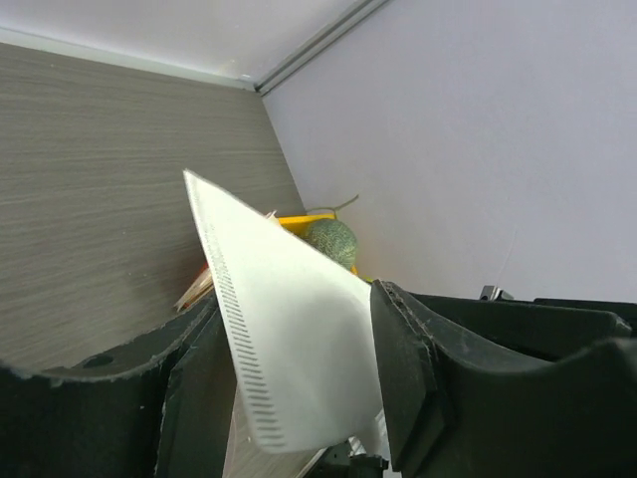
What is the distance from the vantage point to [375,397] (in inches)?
5.82

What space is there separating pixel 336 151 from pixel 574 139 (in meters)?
0.44

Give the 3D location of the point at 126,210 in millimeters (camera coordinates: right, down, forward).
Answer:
(-268, -42, 540)

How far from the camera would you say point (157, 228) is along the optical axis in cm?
56.9

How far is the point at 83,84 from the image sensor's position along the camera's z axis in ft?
1.80

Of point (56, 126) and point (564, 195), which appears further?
point (564, 195)

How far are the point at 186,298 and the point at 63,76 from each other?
34.9 cm

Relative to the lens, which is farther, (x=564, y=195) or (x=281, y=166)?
(x=281, y=166)

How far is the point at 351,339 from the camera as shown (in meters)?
0.16

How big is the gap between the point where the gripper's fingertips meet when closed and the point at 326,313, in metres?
0.01

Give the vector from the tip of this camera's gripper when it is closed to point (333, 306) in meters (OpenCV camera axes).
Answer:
(0.009, 0.008, 0.009)

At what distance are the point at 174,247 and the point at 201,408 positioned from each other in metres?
0.53

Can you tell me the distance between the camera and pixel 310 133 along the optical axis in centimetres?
88.0

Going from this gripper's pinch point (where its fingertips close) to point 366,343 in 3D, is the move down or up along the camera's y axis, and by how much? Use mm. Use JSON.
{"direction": "down", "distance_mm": 24}

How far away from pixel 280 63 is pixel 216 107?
205 millimetres

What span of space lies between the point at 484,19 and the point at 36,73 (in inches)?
27.13

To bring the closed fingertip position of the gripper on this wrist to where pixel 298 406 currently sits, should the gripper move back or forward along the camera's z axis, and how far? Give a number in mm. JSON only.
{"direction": "back", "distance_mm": 28}

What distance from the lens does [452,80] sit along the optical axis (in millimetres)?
706

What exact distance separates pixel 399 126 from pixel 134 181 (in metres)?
0.49

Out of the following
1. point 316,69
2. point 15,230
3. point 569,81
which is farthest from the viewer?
point 316,69

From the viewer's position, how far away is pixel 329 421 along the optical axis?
0.421 ft

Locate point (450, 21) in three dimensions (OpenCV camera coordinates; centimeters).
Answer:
(23.3, -39.1, 69.0)

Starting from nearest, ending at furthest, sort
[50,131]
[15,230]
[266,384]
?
1. [266,384]
2. [15,230]
3. [50,131]

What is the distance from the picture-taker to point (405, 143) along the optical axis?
0.77 meters

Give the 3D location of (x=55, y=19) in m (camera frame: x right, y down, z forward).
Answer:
(-0.356, -0.298, 0.521)

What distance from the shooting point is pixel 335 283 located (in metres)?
0.17

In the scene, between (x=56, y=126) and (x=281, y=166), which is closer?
(x=56, y=126)
